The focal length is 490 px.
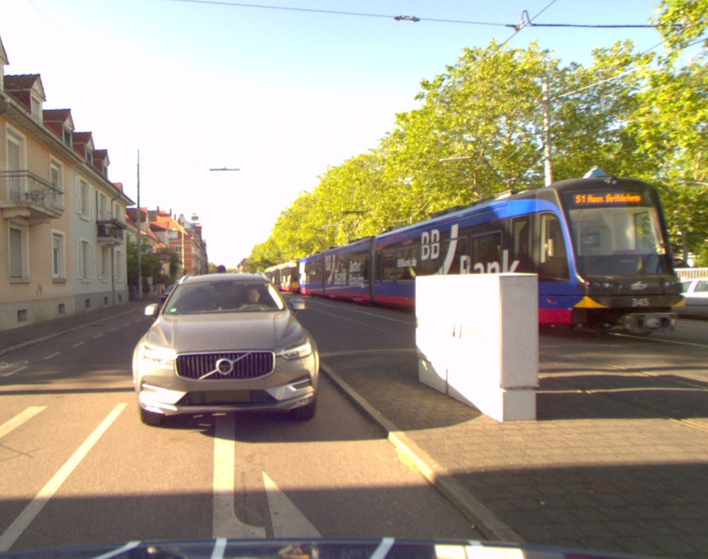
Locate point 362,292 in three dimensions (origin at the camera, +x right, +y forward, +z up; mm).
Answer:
(102, 25122, -668)

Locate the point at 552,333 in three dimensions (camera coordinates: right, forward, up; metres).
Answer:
(4.59, 13.97, -1.37)

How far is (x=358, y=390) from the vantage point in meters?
7.05

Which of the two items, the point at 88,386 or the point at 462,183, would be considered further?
the point at 462,183

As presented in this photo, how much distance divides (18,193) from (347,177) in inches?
1367

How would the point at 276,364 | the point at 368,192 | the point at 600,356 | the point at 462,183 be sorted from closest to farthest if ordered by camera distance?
the point at 276,364 < the point at 600,356 < the point at 462,183 < the point at 368,192

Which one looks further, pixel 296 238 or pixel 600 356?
pixel 296 238

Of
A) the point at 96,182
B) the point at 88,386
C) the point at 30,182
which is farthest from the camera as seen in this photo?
the point at 96,182

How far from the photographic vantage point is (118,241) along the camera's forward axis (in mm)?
26360

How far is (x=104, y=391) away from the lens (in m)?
6.94

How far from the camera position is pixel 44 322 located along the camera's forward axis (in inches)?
662

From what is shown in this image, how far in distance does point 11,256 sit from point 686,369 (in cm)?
1741

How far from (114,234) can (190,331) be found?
23807mm

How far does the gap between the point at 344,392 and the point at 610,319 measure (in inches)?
272

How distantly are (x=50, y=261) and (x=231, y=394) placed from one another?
17.5 metres

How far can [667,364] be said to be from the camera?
9545mm

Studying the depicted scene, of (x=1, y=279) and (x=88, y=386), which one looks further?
(x=1, y=279)

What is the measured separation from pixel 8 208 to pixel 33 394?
9.89 meters

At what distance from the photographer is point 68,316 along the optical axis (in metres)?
19.6

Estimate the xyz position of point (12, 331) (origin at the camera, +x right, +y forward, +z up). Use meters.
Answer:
(-11.22, 13.96, -1.70)

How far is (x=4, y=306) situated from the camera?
44.5ft

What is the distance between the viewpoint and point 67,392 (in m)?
6.84

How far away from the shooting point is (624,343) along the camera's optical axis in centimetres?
1201
